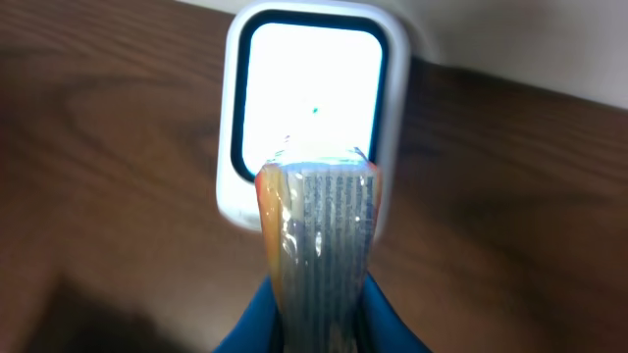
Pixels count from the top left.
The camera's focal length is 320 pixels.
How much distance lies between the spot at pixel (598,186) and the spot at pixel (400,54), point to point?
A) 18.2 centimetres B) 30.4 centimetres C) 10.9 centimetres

A

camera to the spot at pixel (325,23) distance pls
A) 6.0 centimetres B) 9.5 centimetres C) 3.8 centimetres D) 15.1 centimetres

D

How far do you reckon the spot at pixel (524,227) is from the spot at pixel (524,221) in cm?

0.5 centimetres

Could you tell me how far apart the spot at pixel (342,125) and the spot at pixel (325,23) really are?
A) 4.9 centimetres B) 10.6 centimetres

A

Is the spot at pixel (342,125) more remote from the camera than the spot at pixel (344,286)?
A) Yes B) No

A

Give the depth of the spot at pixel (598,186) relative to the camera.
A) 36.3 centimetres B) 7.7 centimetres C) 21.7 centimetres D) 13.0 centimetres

C

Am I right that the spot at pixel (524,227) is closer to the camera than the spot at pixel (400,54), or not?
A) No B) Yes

A

